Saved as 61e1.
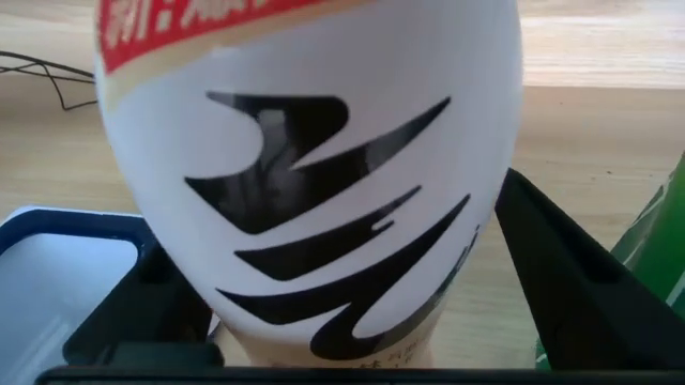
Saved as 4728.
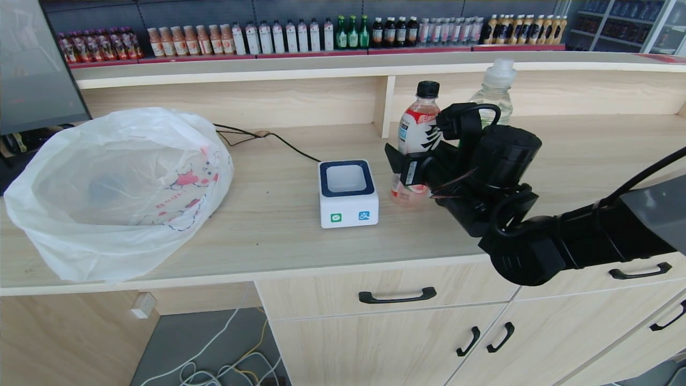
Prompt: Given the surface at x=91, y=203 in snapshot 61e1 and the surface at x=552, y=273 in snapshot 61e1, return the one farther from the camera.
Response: The surface at x=91, y=203 in snapshot 61e1.

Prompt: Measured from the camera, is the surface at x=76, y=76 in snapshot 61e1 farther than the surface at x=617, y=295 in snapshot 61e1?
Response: Yes.

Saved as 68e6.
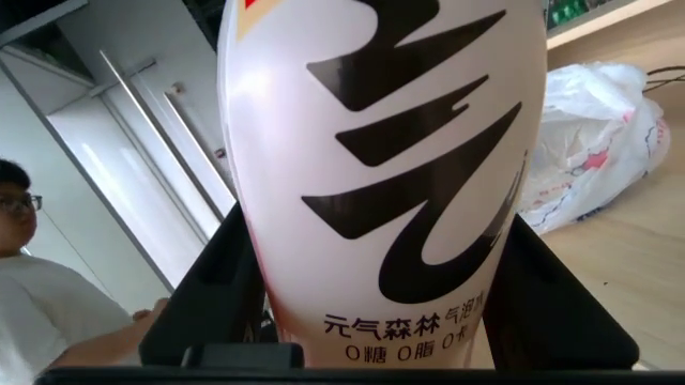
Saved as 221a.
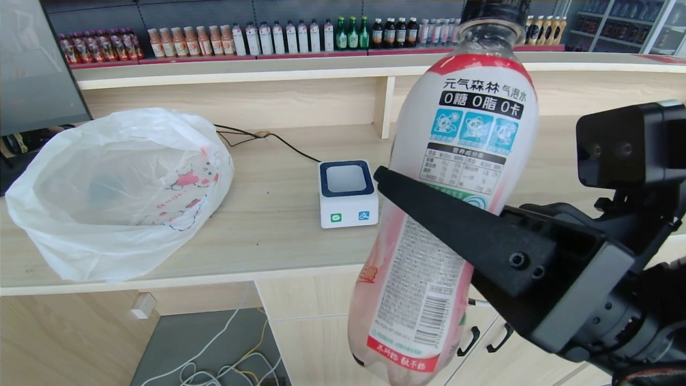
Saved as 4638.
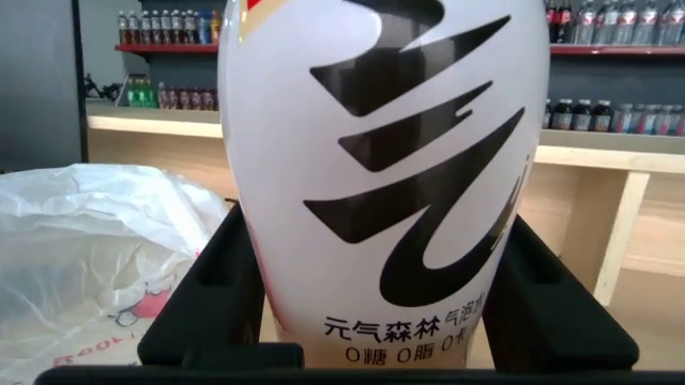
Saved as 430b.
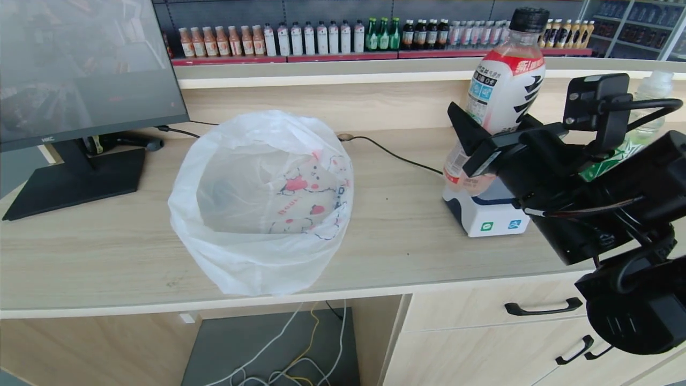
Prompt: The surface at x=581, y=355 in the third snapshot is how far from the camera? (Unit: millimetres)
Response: 62 millimeters.

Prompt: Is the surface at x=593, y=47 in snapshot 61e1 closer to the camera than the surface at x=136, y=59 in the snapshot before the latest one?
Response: Yes.

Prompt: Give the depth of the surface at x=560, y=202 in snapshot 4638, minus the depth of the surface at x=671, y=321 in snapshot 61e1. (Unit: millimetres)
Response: 346 millimeters.

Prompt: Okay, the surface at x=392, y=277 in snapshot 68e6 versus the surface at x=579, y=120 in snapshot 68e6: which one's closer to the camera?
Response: The surface at x=392, y=277 in snapshot 68e6.

